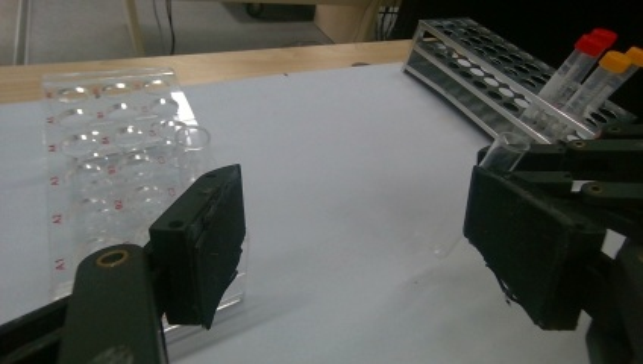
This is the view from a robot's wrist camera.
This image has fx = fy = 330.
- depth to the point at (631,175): 16 cm
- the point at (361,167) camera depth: 32 cm
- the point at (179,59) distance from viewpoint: 42 cm
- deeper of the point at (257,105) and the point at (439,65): the point at (439,65)
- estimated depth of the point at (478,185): 10 cm
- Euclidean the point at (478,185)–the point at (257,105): 29 cm
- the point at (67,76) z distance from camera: 21 cm
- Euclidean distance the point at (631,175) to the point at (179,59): 45 cm
